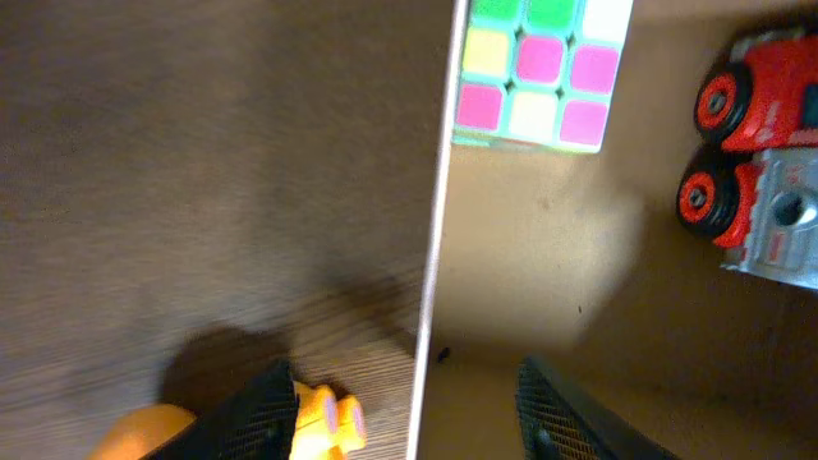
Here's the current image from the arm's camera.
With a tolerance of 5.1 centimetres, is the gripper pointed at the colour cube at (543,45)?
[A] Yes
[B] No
B
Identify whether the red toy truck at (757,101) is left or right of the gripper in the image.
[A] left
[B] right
B
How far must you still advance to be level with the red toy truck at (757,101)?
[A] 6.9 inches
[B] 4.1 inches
B
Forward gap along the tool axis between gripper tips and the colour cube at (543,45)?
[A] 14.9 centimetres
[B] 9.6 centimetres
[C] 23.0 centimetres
B
